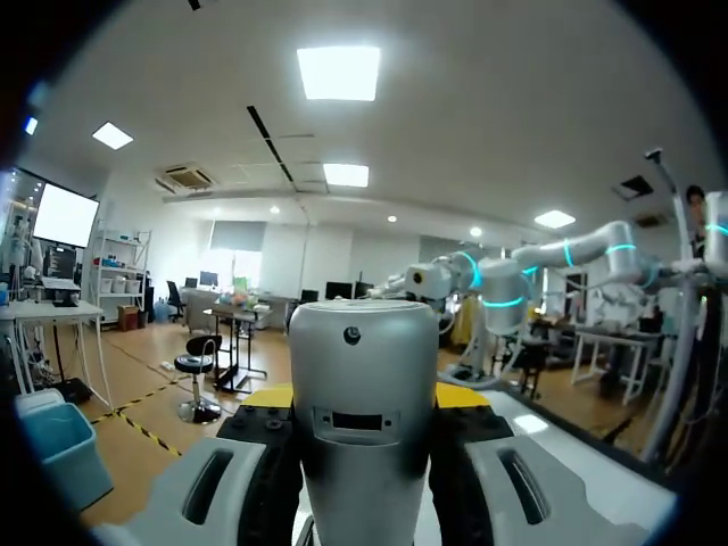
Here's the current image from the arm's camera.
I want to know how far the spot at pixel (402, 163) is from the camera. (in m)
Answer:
2.715 meters, roughly.
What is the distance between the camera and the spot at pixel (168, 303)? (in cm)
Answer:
Somewhere near 368.6 centimeters.
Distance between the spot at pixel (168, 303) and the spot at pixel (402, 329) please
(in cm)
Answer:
They're about 553.0 centimeters apart.
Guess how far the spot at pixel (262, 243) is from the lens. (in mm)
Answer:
Approximately 4666 millimeters.
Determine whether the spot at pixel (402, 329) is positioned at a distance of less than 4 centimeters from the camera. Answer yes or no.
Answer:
no
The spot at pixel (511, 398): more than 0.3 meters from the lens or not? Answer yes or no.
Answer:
yes
